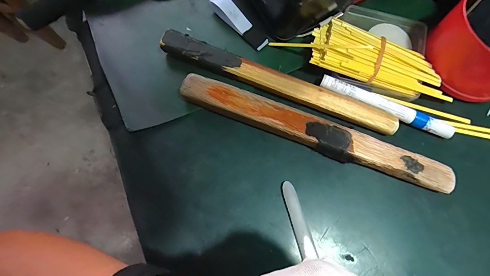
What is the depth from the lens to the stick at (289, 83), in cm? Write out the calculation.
Opposite edges: (161, 38), (397, 129)
Physical span across the line of sight ≈ 27.1 cm
Span in pixels = √((397 − 161)² + (129 − 38)²) = 253 px
Focal length ≈ 270 px
Distance from the camera = focal length × physical span ÷ span in pixels = 270 × 27.1 ÷ 253 = 28.9 cm
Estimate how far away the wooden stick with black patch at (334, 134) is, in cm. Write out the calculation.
Opposite edges: (181, 85), (455, 184)
Physical span across the line of sight ≈ 29.0 cm
Span in pixels = √((455 − 181)² + (184 − 85)²) = 291 px
Distance from the camera = focal length × physical span ÷ span in pixels = 270 × 29.0 ÷ 291 = 26.9 cm
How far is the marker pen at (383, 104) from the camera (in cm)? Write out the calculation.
Opposite edges: (322, 78), (453, 134)
Physical span across the line of sight ≈ 15.2 cm
Span in pixels = √((453 − 322)² + (134 − 78)²) = 142 px
Distance from the camera = focal length × physical span ÷ span in pixels = 270 × 15.2 ÷ 142 = 28.9 cm
